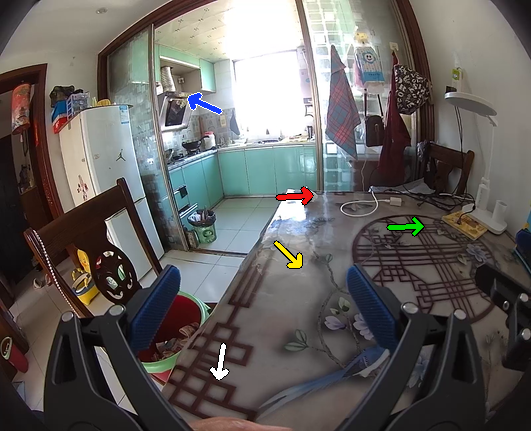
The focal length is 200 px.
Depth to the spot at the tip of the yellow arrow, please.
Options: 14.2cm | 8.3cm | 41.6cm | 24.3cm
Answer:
41.6cm
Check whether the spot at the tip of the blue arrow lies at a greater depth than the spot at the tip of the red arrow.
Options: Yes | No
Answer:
Yes
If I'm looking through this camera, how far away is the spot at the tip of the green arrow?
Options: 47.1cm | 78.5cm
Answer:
47.1cm
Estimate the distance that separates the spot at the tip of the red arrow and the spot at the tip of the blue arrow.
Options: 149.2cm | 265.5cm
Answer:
265.5cm
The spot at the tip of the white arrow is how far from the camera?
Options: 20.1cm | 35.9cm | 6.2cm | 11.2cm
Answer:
20.1cm
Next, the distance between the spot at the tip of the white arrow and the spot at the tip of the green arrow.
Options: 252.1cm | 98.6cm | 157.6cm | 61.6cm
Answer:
61.6cm
